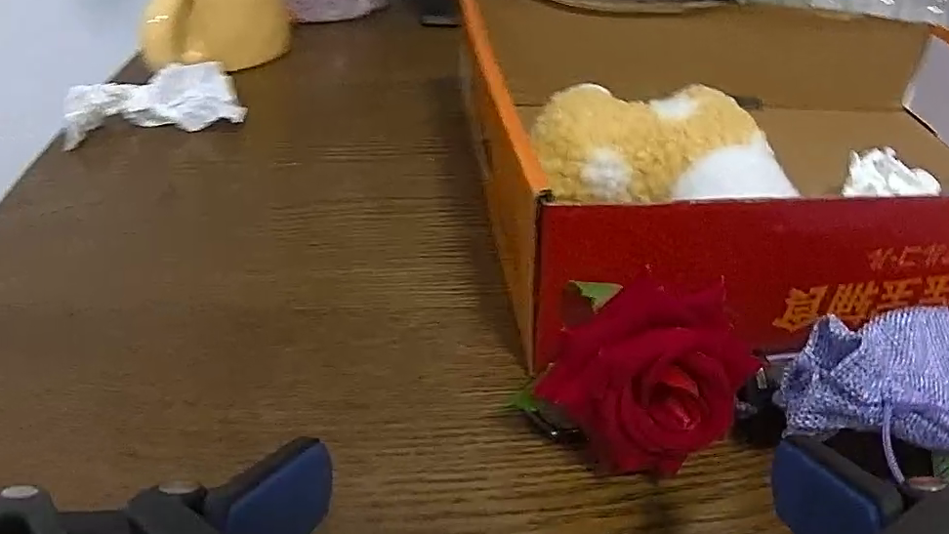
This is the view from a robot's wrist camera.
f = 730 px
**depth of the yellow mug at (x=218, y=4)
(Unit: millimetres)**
426 millimetres

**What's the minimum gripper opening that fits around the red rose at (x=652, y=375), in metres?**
0.051 metres

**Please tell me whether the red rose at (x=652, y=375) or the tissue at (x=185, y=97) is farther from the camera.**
The tissue

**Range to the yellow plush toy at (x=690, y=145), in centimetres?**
28.9 centimetres

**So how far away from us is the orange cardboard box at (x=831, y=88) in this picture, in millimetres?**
462 millimetres

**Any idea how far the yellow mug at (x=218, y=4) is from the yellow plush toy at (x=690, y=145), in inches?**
13.1 inches

